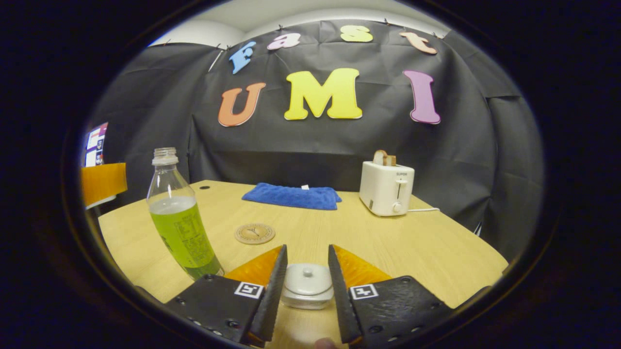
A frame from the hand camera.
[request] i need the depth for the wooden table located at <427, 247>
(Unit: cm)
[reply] 25
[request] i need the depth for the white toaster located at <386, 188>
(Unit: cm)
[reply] 42
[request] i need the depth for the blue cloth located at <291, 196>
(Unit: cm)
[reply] 59
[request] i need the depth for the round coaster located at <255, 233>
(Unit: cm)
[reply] 32
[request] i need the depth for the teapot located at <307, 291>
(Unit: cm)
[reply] 11
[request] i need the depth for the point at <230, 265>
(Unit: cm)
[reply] 21
